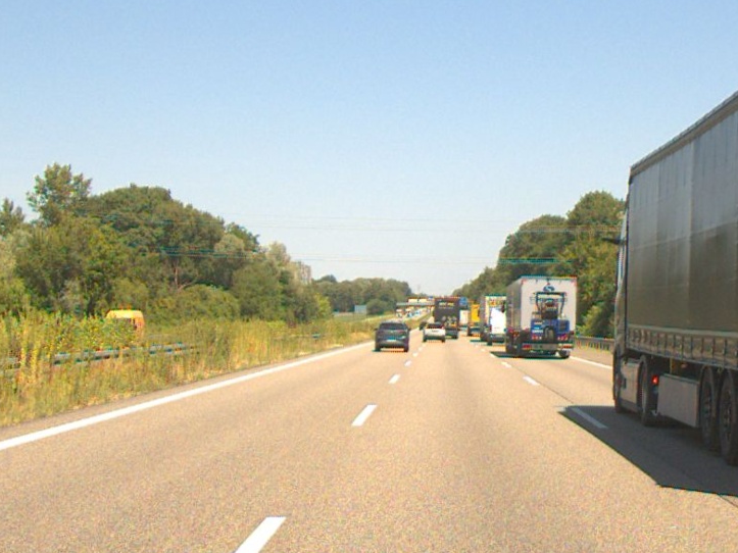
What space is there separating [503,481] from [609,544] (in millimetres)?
4736

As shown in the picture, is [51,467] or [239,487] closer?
[239,487]

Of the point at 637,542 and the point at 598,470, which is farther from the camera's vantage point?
the point at 598,470

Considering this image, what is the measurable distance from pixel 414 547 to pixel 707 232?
9.43 m

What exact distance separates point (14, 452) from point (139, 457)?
154 centimetres

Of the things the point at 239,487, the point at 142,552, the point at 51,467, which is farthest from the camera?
the point at 51,467

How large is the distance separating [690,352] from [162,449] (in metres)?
6.82

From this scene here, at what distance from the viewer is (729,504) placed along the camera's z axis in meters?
14.5

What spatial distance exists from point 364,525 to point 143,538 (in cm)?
178

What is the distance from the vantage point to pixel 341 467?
58.8ft

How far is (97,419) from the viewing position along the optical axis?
2599 centimetres

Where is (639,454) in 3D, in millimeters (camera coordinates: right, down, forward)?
(3322, 2085, 20030)

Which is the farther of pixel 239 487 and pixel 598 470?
pixel 598 470

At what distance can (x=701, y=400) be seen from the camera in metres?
20.4

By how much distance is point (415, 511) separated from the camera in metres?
13.8

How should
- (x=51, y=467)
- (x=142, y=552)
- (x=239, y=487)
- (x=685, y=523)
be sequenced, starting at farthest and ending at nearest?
(x=51, y=467)
(x=239, y=487)
(x=685, y=523)
(x=142, y=552)

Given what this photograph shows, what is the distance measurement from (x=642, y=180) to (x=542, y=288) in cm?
4843

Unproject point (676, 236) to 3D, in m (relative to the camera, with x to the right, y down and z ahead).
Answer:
(4.30, -0.55, 22.87)

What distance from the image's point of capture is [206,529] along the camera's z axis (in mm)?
12504

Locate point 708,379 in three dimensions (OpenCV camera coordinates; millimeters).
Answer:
(4787, 1370, 22899)

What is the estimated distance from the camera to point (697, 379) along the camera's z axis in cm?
2295

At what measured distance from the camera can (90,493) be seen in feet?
49.4

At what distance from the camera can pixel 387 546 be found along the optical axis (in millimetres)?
11637
